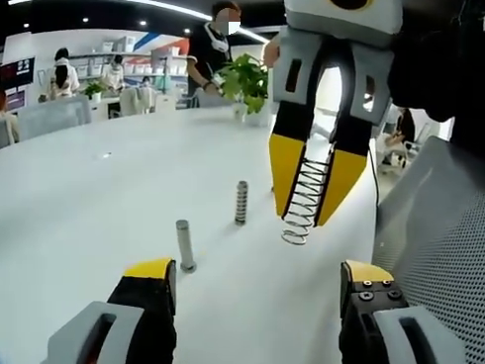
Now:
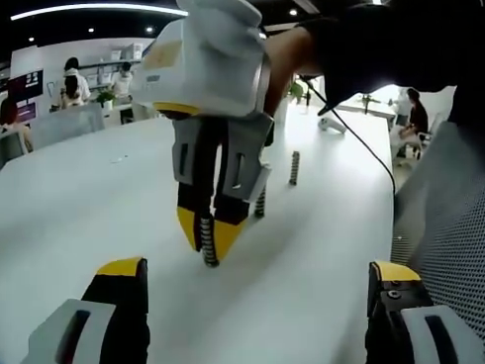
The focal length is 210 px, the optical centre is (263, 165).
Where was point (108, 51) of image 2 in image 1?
[100, 43]
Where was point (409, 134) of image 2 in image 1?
[395, 142]
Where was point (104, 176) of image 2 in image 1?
[87, 172]
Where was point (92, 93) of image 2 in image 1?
[81, 84]
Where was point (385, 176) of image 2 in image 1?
[369, 183]
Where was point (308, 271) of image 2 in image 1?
[288, 280]
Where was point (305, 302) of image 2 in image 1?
[284, 311]
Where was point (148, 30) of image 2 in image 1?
[142, 23]
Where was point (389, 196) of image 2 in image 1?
[372, 203]
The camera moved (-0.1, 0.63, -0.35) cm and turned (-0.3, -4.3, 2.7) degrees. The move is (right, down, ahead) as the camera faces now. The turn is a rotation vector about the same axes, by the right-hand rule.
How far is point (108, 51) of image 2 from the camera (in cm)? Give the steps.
In image 1: (100, 43)
Lens distortion: too large to triangulate
Depth ≈ 309.9 cm
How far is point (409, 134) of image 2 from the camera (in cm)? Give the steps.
In image 1: (395, 142)
Lens distortion: too large to triangulate
Depth ≈ 280.7 cm
